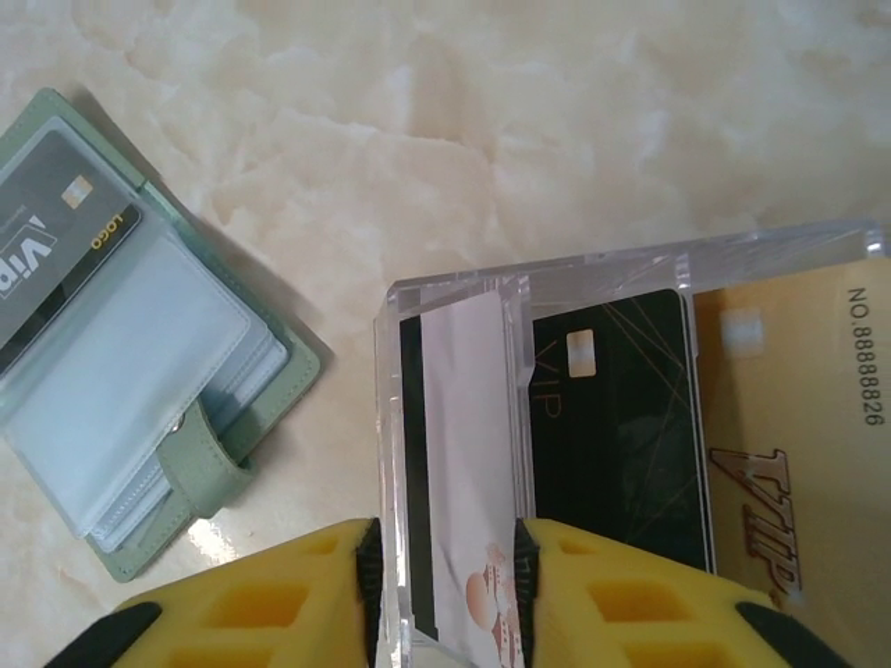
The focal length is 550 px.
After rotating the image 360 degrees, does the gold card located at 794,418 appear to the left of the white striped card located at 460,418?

no

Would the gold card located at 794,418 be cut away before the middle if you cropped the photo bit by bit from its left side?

no

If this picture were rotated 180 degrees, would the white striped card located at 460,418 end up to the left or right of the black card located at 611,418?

right

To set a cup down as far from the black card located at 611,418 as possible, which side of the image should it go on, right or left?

left

